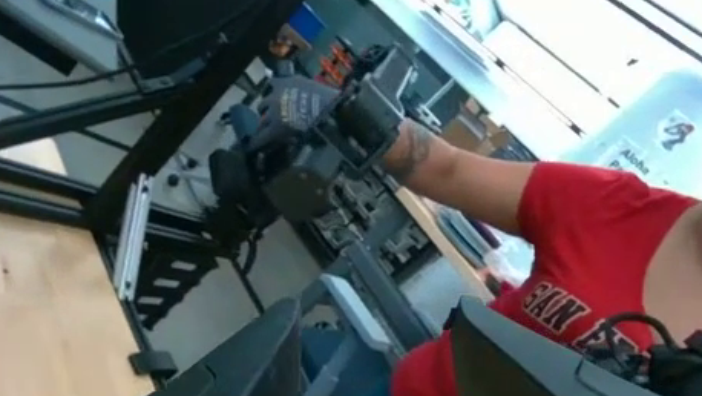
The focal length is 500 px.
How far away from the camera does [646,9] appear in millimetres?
3160

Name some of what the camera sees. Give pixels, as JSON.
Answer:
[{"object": "red shirt", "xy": [572, 303]}]

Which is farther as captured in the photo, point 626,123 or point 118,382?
point 626,123

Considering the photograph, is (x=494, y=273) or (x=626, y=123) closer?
(x=494, y=273)

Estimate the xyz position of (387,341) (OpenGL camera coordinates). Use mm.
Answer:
(93, -372, -1271)

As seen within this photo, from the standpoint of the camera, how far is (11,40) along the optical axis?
0.772 m

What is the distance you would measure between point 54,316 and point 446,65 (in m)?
4.955

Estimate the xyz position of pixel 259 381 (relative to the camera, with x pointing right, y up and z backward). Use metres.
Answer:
(-0.012, -0.025, -0.066)

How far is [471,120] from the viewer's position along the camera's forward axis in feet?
10.305

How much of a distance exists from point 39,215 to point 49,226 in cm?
1.7

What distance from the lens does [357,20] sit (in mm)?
4880

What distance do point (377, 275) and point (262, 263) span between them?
112.9cm

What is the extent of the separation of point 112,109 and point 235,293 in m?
2.027

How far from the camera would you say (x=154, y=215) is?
0.705 m

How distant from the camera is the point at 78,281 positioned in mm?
535

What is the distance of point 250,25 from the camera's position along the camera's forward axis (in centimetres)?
55.5

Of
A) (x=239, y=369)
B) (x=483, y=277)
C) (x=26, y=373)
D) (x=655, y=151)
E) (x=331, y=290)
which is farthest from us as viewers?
(x=655, y=151)

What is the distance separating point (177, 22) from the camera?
2.501 m
